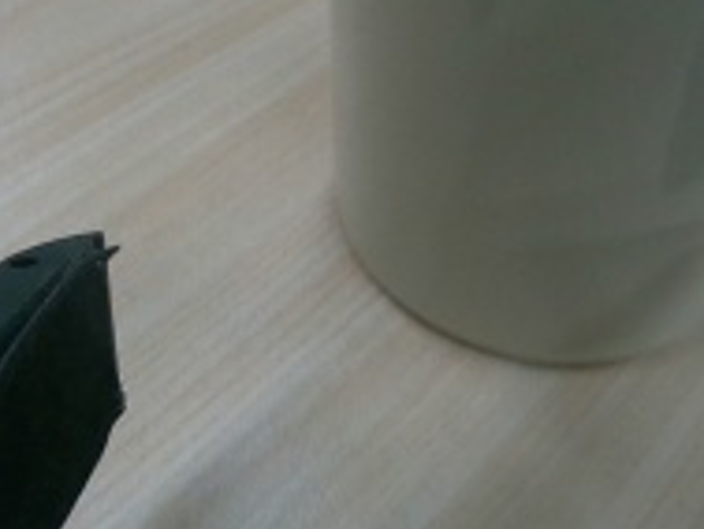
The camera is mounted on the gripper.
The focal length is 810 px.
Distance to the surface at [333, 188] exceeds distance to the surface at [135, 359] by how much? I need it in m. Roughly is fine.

0.02 metres

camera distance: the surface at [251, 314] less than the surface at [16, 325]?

no

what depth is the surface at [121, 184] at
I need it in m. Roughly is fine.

0.16 metres

